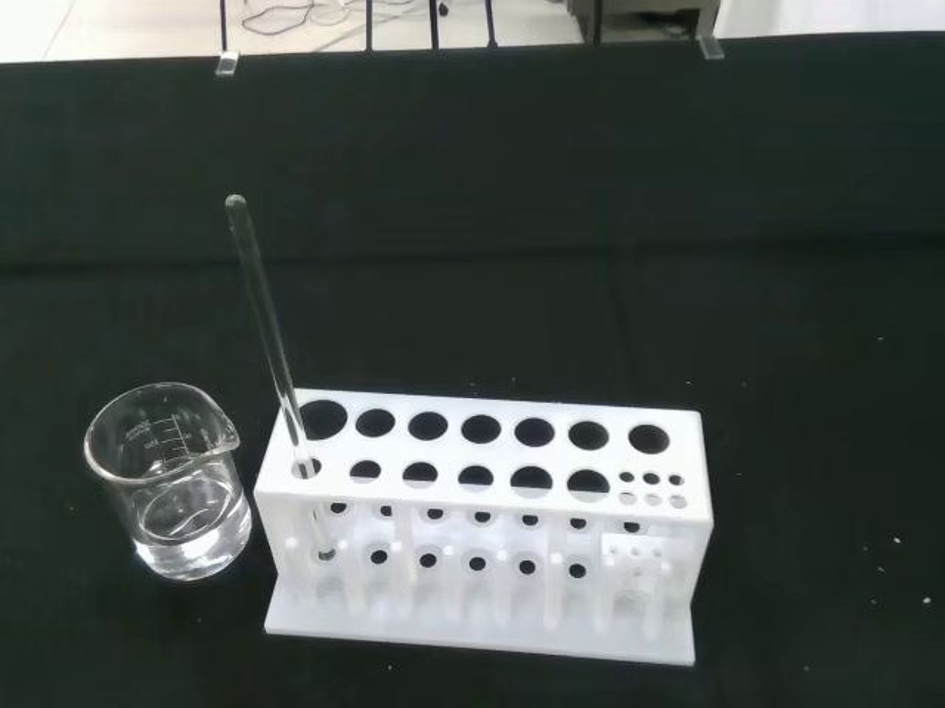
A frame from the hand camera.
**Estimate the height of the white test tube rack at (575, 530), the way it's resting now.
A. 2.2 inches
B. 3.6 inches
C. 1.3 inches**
B. 3.6 inches

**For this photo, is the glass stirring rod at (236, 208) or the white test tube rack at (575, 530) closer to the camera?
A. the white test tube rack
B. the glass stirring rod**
B. the glass stirring rod

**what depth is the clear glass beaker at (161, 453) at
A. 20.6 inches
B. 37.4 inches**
A. 20.6 inches

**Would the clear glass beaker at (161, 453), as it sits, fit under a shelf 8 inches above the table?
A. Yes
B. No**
A. Yes

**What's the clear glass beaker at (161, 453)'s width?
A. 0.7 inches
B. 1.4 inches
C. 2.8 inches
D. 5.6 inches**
C. 2.8 inches

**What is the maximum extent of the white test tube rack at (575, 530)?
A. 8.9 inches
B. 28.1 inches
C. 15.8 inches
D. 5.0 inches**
A. 8.9 inches

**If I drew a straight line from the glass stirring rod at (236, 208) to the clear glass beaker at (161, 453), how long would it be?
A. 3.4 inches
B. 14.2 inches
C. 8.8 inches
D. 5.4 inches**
C. 8.8 inches

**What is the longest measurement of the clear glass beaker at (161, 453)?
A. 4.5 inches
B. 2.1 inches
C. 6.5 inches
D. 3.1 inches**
A. 4.5 inches

